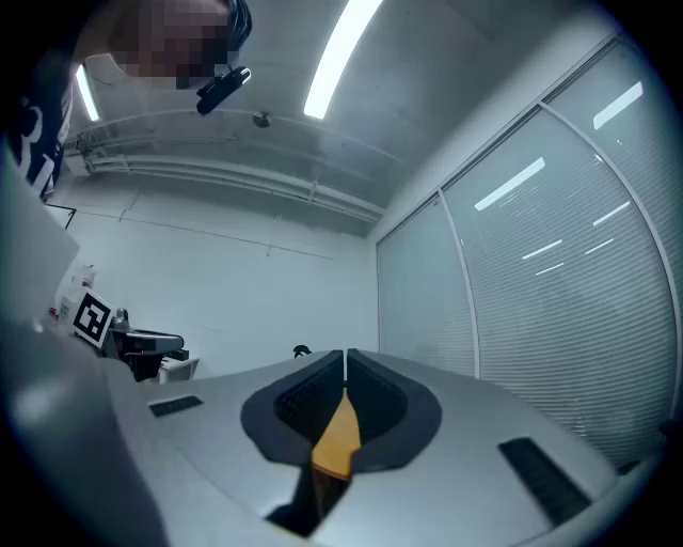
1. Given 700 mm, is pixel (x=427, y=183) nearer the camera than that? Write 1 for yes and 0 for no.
0
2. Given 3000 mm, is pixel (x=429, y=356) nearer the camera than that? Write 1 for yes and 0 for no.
1
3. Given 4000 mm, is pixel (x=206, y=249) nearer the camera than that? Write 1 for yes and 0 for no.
1
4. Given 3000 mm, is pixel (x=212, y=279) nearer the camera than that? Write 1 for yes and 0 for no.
1
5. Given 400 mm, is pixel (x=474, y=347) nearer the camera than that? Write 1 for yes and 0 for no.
0
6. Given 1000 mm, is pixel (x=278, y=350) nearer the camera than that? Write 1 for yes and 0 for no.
0
